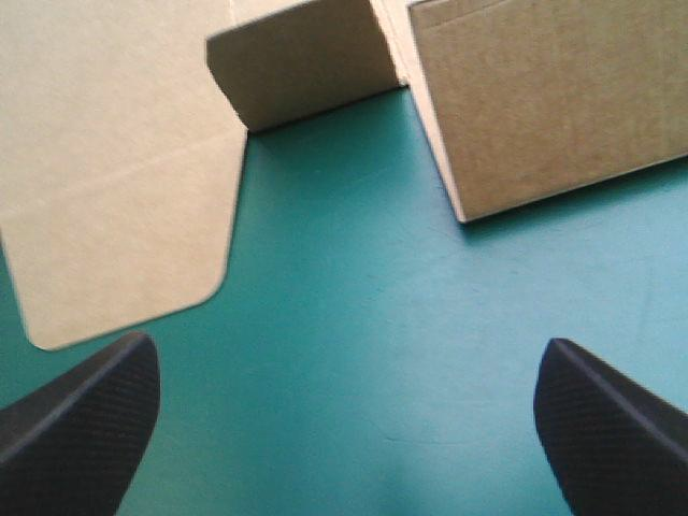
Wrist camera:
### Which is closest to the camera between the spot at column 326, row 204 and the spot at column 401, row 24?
spot at column 326, row 204

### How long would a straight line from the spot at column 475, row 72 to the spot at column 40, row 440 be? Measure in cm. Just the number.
18.5

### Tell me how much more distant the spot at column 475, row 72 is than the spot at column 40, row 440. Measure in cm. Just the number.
12.9

